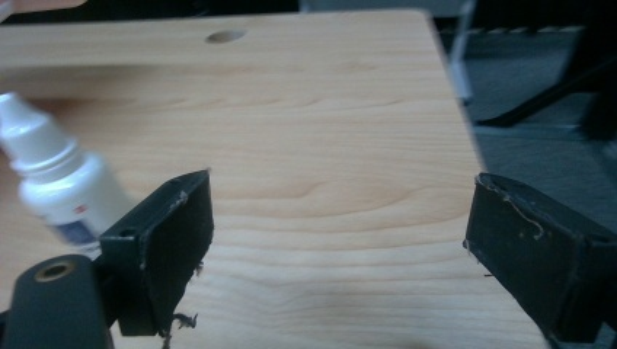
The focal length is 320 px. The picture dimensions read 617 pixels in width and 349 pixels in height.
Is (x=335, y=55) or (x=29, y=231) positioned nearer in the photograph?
(x=29, y=231)

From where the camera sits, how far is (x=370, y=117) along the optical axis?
0.232 meters

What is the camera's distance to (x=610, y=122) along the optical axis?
96.8cm

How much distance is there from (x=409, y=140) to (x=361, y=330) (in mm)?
128

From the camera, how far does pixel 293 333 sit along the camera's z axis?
0.123 m

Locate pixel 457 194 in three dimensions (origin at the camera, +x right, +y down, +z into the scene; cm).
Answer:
(8.0, 1.1, 16.9)

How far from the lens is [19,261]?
161 mm

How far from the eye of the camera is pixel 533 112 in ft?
3.368

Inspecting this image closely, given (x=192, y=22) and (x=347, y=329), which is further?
(x=192, y=22)

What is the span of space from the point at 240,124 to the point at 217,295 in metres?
0.138

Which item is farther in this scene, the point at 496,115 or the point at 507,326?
the point at 496,115

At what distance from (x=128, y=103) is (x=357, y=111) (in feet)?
0.667

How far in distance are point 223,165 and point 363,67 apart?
0.551ft

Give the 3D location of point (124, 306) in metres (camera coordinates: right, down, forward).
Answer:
(-0.038, 0.027, 0.064)

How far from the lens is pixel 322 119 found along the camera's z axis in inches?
9.23

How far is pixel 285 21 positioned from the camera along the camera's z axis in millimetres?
424

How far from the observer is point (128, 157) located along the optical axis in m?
0.221
